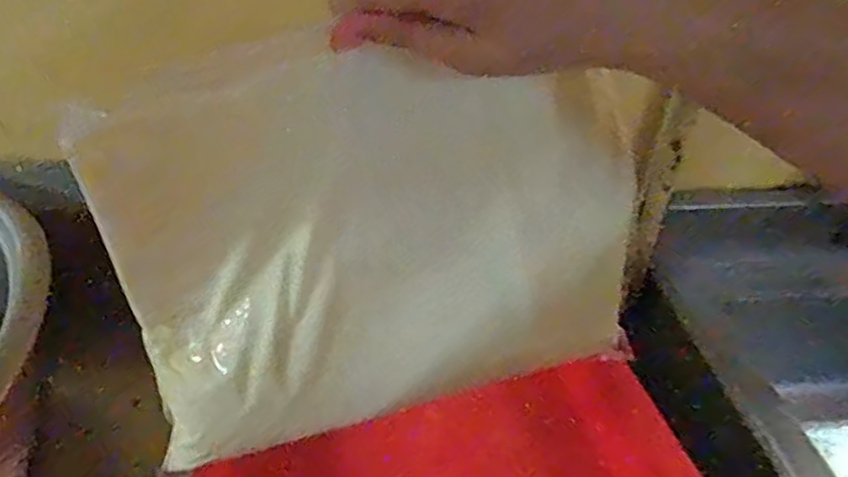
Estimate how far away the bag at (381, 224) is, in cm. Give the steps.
Opposite edges: (122, 285), (630, 140)
Actual size ~ 25.7 cm
Size in pixels = sqrt((630 - 122)**2 + (285 - 140)**2) = 528 px
Focal length ~ 650 px
Distance from the camera = focal length * actual size / size in pixels = 650 * 25.7 / 528 = 31.6 cm
